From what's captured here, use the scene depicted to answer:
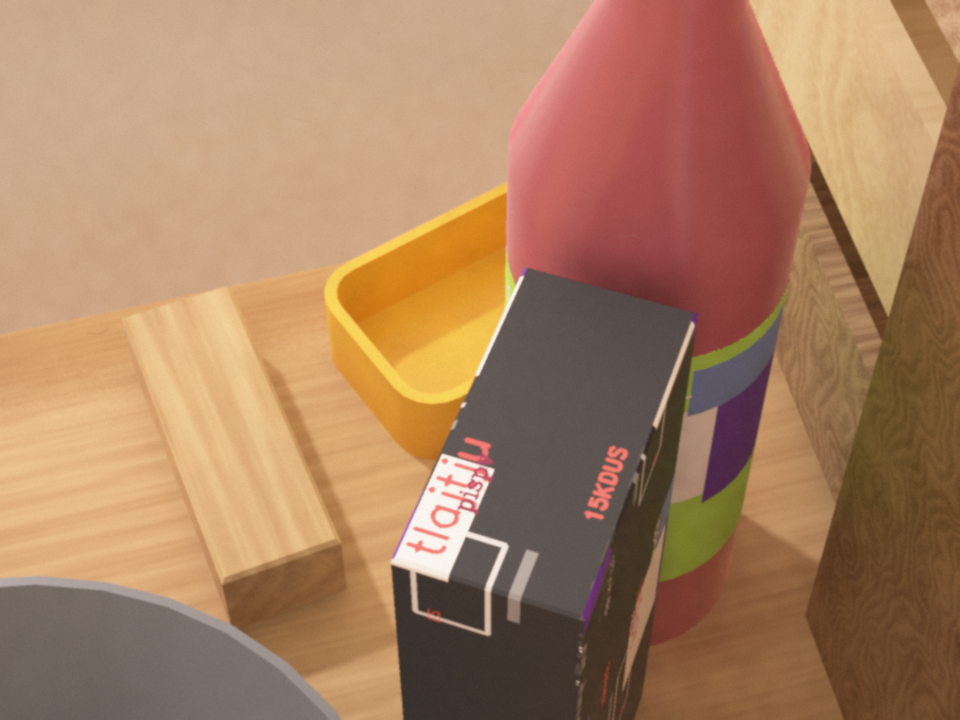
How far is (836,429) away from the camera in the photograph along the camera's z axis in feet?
1.894

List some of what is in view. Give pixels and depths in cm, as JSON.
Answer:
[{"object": "box", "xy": [547, 513], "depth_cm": 37.7}]

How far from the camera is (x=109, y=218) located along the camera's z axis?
85.7 cm

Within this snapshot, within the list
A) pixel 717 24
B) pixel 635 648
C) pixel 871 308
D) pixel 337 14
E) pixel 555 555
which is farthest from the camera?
pixel 337 14

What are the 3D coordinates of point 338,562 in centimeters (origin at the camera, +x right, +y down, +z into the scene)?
(-4.5, 6.5, 56.9)

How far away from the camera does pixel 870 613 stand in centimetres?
51.3

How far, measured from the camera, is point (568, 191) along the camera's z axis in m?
0.425

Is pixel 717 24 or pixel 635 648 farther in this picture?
pixel 635 648

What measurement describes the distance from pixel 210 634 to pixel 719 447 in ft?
0.524

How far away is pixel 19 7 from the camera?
0.748 m

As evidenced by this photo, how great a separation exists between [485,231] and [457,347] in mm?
47

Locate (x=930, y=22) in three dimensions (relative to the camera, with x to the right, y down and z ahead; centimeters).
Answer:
(14.8, -11.1, 58.7)

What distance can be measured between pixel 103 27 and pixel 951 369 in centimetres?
46.4

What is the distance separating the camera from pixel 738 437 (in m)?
0.499

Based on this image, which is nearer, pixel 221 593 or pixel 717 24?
pixel 717 24

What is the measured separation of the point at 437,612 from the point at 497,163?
54.4 cm

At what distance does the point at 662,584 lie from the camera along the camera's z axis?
54.2 centimetres

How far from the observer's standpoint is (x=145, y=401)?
2.075 feet
